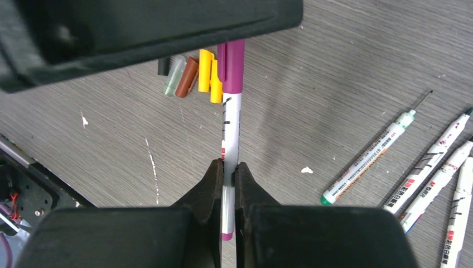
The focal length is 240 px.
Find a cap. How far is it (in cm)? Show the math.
Pixel: (189, 75)
Edge pixels: (181, 97), (195, 60)
Size in pixels = √((195 - 181)² + (97 - 60)²) = 40 px
Physical size ≈ 4.0 cm
Depth = focal length × physical size / size in pixels = 240 × 4.0 / 40 = 24.0 cm
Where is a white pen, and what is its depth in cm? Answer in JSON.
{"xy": [440, 178], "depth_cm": 18.9}
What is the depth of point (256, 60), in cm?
23.0
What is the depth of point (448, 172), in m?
0.187
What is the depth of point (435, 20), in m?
0.183
